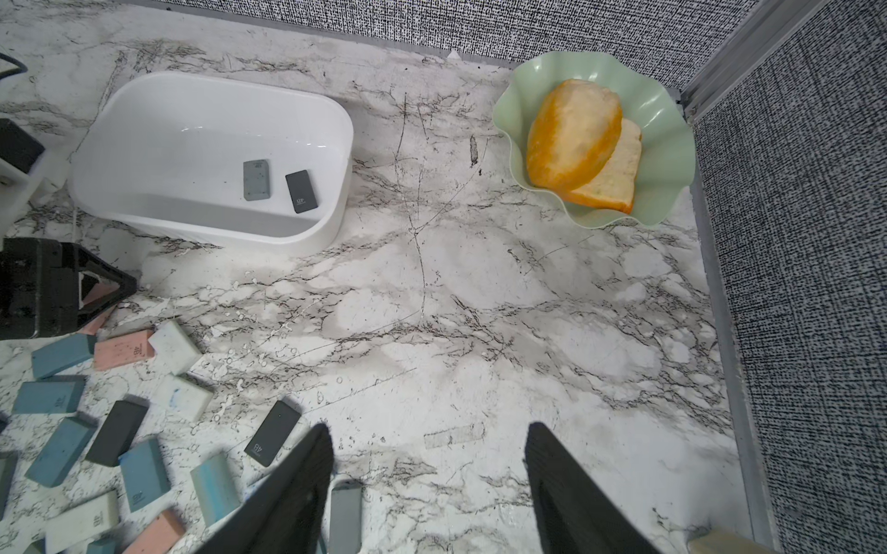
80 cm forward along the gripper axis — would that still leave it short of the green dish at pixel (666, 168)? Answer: no
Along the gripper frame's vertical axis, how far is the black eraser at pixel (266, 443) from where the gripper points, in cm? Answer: You'd move 16.3 cm down.
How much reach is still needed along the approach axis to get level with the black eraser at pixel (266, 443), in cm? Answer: 11.7 cm in the pointing direction.
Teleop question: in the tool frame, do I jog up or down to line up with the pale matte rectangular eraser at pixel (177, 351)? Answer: Move the gripper down.
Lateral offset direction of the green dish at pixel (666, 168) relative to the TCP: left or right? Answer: That's right.
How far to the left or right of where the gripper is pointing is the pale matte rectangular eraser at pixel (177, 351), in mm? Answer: That's 242 mm to the left.
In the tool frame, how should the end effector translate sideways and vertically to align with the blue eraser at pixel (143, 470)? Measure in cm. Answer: Move the gripper 24.3 cm to the left and 17.0 cm down.
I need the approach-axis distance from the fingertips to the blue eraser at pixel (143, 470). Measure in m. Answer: Around 0.098 m to go.
